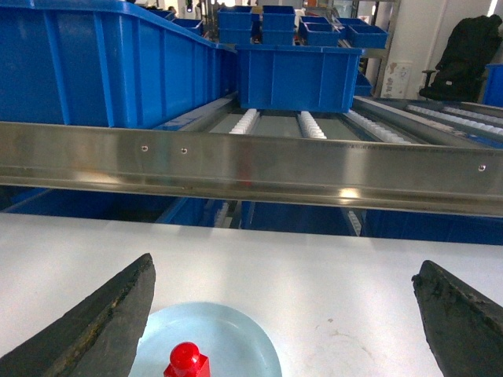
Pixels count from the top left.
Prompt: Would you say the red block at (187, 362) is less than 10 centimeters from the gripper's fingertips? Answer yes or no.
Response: No

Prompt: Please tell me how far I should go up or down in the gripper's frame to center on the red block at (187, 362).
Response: Down: 19.3 centimeters

